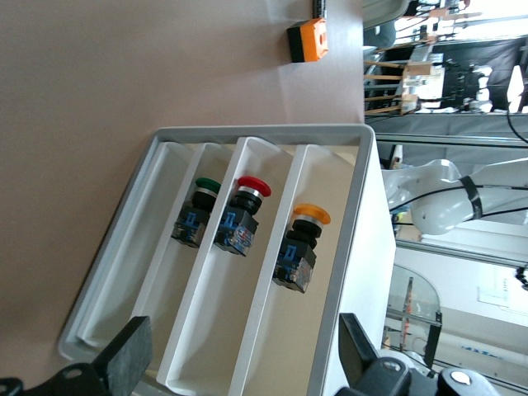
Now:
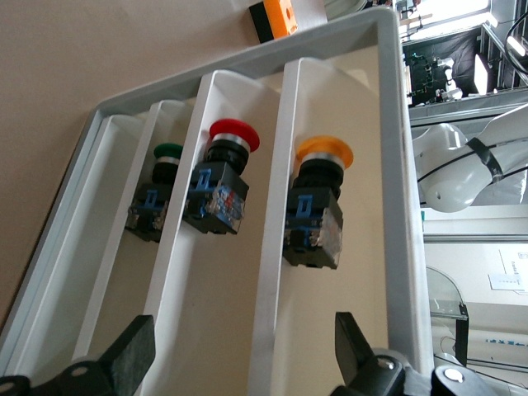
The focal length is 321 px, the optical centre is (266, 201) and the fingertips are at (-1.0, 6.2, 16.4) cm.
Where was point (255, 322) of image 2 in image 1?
[248, 320]
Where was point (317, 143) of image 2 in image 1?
[308, 208]
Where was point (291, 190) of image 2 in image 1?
[284, 239]
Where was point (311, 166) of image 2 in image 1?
[300, 225]
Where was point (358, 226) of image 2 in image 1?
[324, 266]
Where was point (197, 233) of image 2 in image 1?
[220, 252]
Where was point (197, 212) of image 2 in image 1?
[222, 241]
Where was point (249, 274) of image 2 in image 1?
[250, 283]
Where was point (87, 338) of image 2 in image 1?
[142, 305]
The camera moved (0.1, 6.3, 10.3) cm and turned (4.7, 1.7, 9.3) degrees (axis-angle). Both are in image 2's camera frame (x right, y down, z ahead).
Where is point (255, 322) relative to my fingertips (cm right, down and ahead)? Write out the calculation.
Match in image 1: (248, 320)
Lens distortion: small
Corrected for the turn = (248, 320) rotated by (-4.7, -1.7, -9.3) degrees = (260, 353)
Disparity in y = 353 - 322 = 31 px
Pixels from centre = 353 - 201 = 152 px
Depth = (focal length * move down - pixels from centre * move ahead) / disparity = (321 * 6.3 - 152 * 10.3) / 31 = (2022.3 - 1565.6) / 31 = 456.7 / 31 = 14.7 cm
Right of the camera = (x - centre x) * depth / focal length = (255 - 266) * 14.7 / 321 = -0.5 cm
Down from the camera = (y - centre y) * depth / focal length = (322 - 201) * 14.7 / 321 = 5.5 cm
From the fingertips = (right, down, depth) - fingertips = (-0.5, 5.5, 14.7) - (-1.0, 6.2, 16.4) = (0.5, -0.7, -1.7) cm
Is that point where the fingertips would close? yes
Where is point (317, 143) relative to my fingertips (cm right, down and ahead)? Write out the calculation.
Match in image 1: (308, 208)
Lens distortion: small
Corrected for the turn = (308, 208) rotated by (-4.7, -1.7, -9.3) degrees = (301, 228)
Disparity in y = 228 - 143 = 85 px
Pixels from centre = 228 - 201 = 27 px
Depth = (focal length * move down - pixels from centre * move ahead) / disparity = (321 * 6.3 - 27 * 10.3) / 85 = (2022.3 - 278.1) / 85 = 1744.2 / 85 = 20.5 cm
Right of the camera = (x - centre x) * depth / focal length = (317 - 266) * 20.5 / 321 = 3.3 cm
Down from the camera = (y - centre y) * depth / focal length = (143 - 201) * 20.5 / 321 = -3.7 cm
From the fingertips = (right, down, depth) - fingertips = (3.3, -3.7, 20.5) - (-1.0, 6.2, 16.4) = (4.3, -9.9, 4.1) cm
Is that point where the fingertips would close? no
